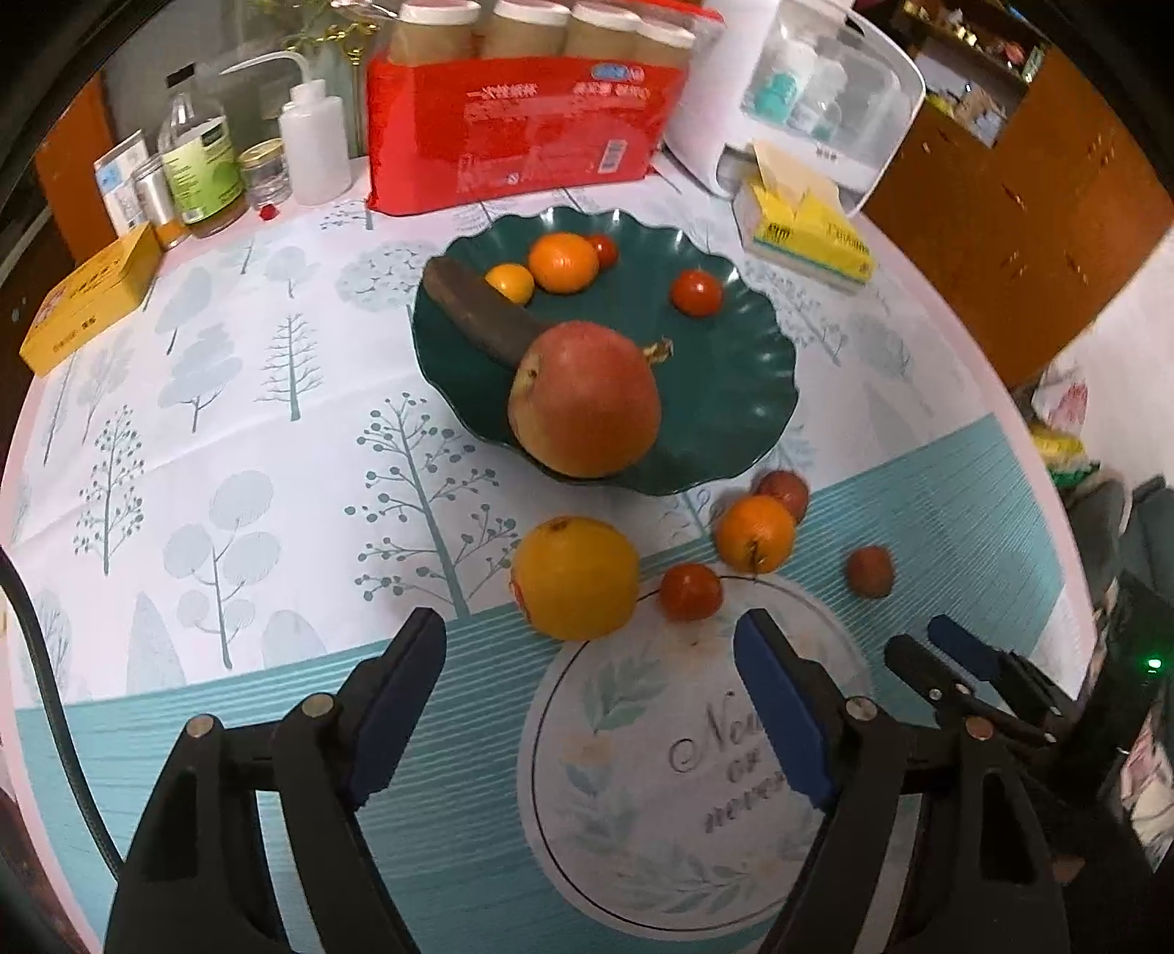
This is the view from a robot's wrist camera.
### Going from the bottom of the image toward the top, which do you get to later: the yellow tissue pack or the small tomato at (690, 591)?
[A] the small tomato
[B] the yellow tissue pack
[B]

### Would a student be correct in claiming the camera is closer to the dark banana than to the yellow tissue pack?
[A] yes
[B] no
[A]

### Which vertical line of a 3x3 composition grid lies closer to the yellow tissue pack: right or left?
[A] right
[B] left
[A]

### With the camera turned upside down around its lens axis, which side of the yellow tissue pack would the dark banana be on, left or right?
[A] left
[B] right
[B]

### If this photo were flipped vertically, top to bottom, would the dark banana be on the right or left side of the tangerine at (756, 534)?
[A] right
[B] left
[B]

### Suppose someone stood far beyond both objects, looking straight back toward the camera. Which would be nearer to them, the yellow tissue pack or the dark banana?
[A] the dark banana
[B] the yellow tissue pack
[B]

